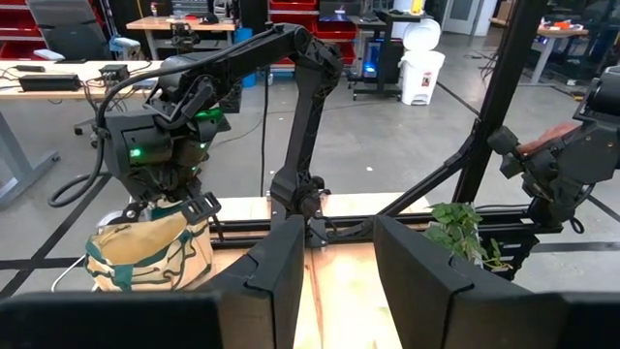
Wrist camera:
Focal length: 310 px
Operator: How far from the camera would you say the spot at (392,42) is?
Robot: 3.75 meters.
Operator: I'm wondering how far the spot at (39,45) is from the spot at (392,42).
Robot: 4.38 meters.
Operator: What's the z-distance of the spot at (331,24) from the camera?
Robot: 4.21 meters.
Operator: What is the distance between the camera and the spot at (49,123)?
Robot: 3.18 meters.
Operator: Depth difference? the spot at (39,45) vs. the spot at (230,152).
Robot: 1.07 meters.
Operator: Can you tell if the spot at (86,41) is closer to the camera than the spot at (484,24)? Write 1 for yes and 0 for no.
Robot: 1
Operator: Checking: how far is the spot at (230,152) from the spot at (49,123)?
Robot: 2.02 meters.
